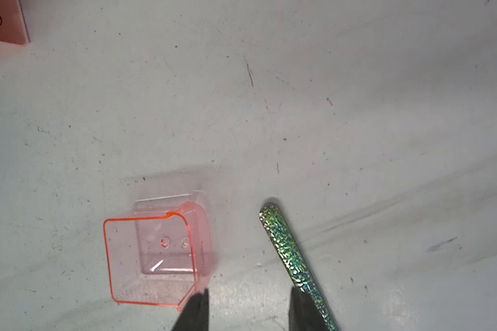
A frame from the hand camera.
Centering the tool tip on the tray at [158, 256] calls for a sideways translation of 2.6 inches left.
Along where the gripper points, the separation between its tips and the tray at [158, 256] is 4.1 inches.
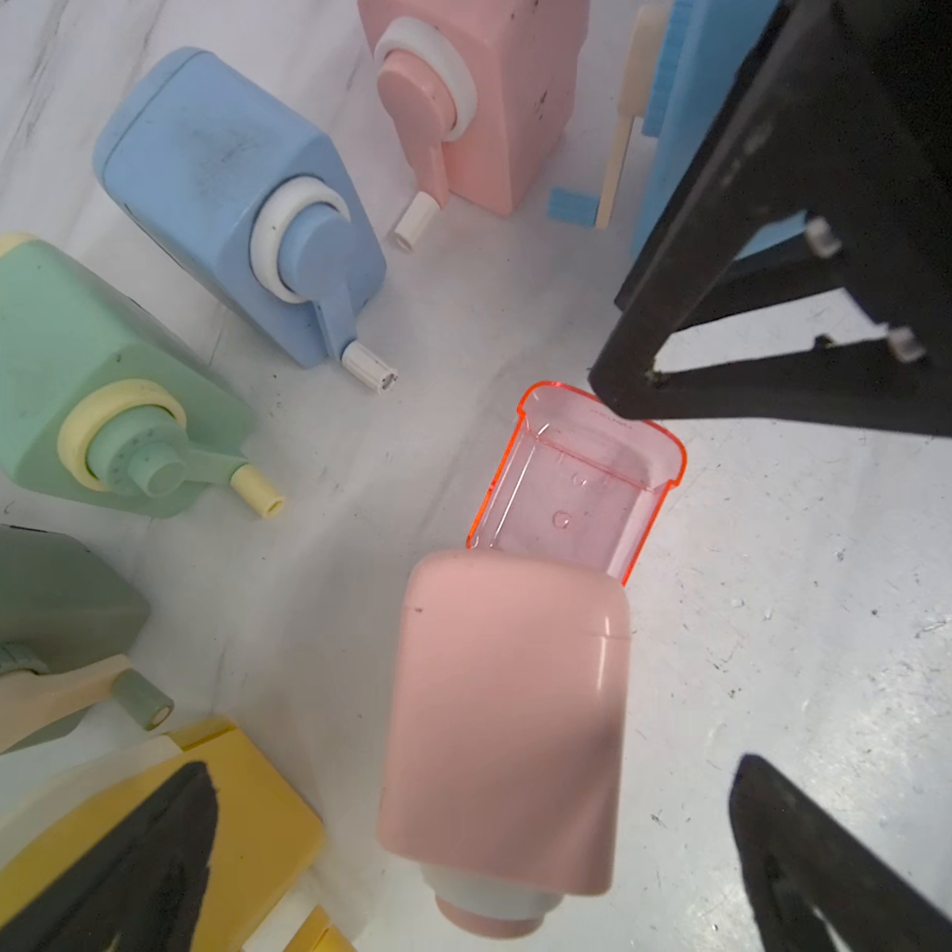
Centering the tool tip on the pink pencil sharpener at [502, 708] calls for a sideways translation of 0.4 inches right.
Along where the gripper points, the separation between its tips and the pink pencil sharpener at [502, 708] is 0.7 inches.
